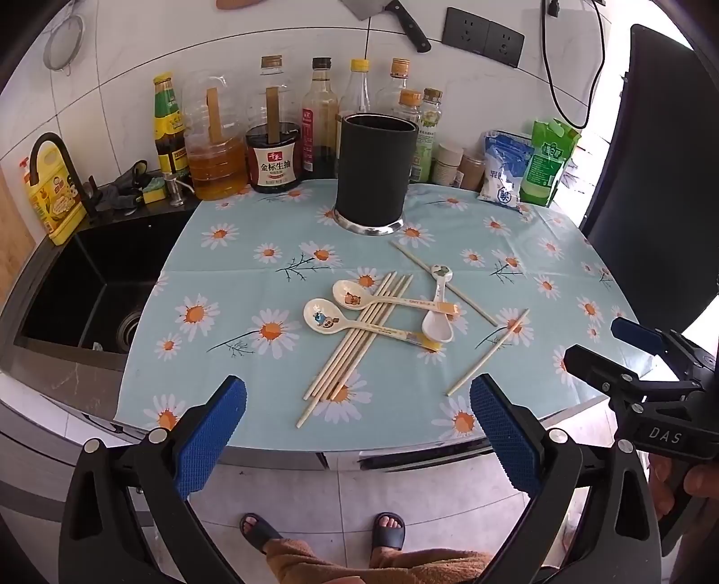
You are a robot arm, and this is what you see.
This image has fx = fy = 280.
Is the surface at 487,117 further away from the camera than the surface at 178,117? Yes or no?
Yes

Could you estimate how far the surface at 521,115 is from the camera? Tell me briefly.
44.3 centimeters or so.

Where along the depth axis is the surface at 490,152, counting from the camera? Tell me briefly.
That's 48.8 centimeters.

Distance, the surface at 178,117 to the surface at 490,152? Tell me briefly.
That's roughly 64.3 centimeters.

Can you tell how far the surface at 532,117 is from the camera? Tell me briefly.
Estimated at 44.1 centimeters.

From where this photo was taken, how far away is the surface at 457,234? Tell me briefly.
The camera is 43.9 centimeters from the surface at 457,234.

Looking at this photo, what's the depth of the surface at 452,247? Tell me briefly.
It's 41.6 centimeters away.

